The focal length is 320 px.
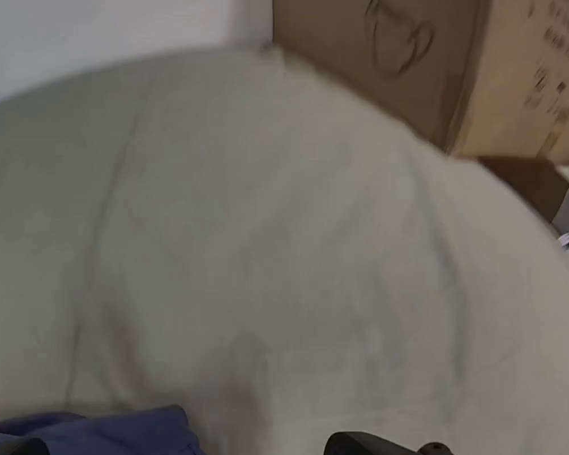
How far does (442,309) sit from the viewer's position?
0.206 metres

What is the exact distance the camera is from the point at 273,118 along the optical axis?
1.261 ft

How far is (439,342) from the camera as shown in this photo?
0.187 meters

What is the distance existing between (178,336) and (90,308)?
0.062 meters

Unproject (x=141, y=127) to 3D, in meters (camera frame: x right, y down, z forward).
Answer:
(-0.161, -0.125, 0.349)

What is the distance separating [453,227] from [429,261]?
61mm

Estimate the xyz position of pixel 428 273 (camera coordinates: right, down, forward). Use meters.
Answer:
(0.109, 0.029, 0.229)

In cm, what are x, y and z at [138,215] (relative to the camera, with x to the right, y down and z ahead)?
(-11.2, -1.2, 23.4)

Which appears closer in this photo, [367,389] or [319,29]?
[367,389]

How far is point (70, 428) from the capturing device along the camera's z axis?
107mm

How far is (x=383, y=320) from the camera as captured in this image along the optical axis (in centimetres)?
19.3

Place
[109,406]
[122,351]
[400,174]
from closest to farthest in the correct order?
[109,406] → [122,351] → [400,174]

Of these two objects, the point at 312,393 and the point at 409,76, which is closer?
the point at 312,393

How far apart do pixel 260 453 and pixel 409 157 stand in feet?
1.089

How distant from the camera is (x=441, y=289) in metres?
0.220

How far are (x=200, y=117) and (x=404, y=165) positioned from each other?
0.783 feet

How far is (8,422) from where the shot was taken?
0.102 meters

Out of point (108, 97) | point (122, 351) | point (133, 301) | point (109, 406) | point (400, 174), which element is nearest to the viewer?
point (109, 406)

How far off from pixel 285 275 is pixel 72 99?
0.485 m

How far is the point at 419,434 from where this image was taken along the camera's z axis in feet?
0.469

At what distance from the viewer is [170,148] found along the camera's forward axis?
31.3 centimetres

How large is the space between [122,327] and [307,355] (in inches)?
4.27

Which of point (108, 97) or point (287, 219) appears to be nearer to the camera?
point (287, 219)
